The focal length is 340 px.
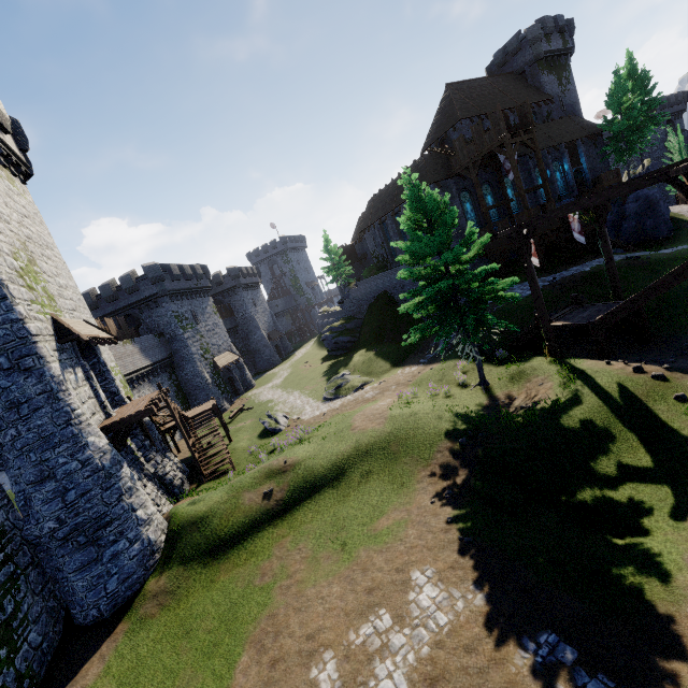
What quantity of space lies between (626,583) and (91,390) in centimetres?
1896

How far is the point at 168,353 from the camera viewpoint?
117 feet

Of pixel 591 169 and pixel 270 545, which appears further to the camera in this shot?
pixel 591 169

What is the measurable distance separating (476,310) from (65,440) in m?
16.9

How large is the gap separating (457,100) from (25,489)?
47.9 metres

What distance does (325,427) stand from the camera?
820 inches

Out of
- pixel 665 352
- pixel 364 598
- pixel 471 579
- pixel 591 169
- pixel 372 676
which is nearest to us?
pixel 372 676

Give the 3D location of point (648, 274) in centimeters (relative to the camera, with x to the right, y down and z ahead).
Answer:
(2128, -484, 2402)

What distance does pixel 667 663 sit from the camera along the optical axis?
554cm

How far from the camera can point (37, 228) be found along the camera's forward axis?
58.7 feet

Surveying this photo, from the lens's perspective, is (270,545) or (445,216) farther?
(445,216)

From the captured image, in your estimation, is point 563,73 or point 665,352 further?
point 563,73

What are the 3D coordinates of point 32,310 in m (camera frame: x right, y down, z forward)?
(-11.80, -1.28, 13.04)

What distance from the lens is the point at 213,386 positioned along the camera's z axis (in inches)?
1495

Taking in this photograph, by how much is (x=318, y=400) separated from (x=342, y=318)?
20.7 metres

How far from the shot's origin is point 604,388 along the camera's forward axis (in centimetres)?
1249

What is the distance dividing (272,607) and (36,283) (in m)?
15.6

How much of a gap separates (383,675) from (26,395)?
13.6 m

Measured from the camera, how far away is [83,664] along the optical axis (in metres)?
10.2

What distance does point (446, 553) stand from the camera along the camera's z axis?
9461 mm

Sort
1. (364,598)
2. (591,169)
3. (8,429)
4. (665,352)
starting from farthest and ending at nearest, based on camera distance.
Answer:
(591,169)
(665,352)
(8,429)
(364,598)

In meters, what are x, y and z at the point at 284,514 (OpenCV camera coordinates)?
(-2.47, 7.07, 14.27)

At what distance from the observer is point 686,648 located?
564 cm
